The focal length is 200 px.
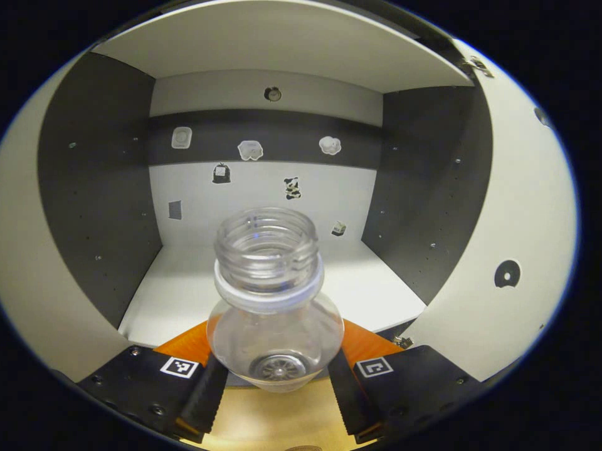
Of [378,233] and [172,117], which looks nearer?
[172,117]

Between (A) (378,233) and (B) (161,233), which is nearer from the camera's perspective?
(B) (161,233)

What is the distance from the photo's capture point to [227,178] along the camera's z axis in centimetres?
34.8

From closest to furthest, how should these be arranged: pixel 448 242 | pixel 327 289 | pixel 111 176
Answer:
pixel 111 176, pixel 448 242, pixel 327 289

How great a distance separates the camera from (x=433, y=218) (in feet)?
0.918

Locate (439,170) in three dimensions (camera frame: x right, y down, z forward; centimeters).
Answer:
(22.5, -9.9, 25.4)

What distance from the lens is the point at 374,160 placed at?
0.404 meters

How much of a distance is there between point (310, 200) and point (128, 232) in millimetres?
349

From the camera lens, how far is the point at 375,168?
0.414 m

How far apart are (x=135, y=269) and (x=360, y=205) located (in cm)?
47.9

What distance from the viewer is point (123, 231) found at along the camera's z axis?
212mm

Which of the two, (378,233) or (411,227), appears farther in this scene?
(378,233)

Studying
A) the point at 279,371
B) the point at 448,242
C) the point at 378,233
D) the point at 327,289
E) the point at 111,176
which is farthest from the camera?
the point at 378,233

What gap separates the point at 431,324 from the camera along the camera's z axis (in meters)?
0.236

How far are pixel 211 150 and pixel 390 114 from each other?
0.373 metres

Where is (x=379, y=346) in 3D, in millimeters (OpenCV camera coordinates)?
(46, 75, 86)

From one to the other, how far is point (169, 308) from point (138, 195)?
22.3 centimetres

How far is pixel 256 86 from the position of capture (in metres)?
0.278

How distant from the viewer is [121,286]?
0.604 ft

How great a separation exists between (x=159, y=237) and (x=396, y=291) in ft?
1.628

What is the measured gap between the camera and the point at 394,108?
0.319 metres

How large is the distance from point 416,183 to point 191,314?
0.437 meters

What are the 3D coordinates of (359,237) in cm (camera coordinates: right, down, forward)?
(15.0, 3.3, 50.0)
